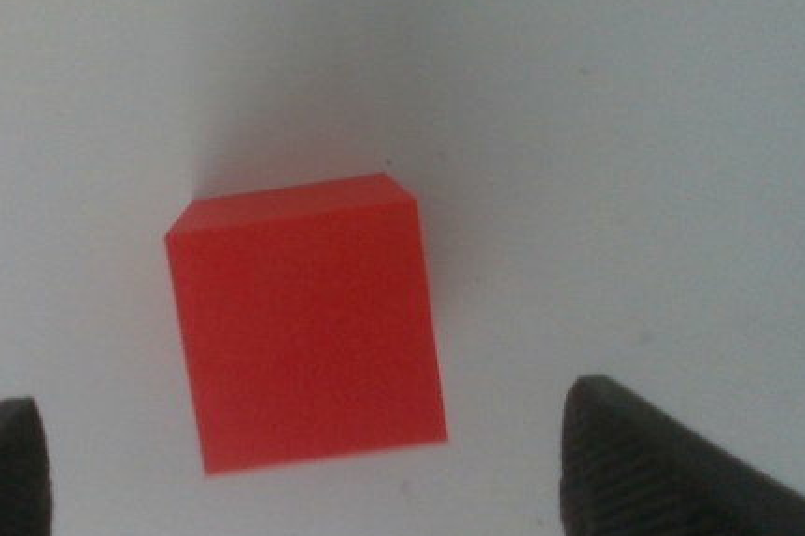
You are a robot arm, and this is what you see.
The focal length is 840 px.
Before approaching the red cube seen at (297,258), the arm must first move 0.1 centimeters left and 1.1 centimeters up.
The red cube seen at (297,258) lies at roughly 16.0 centimeters from the camera.
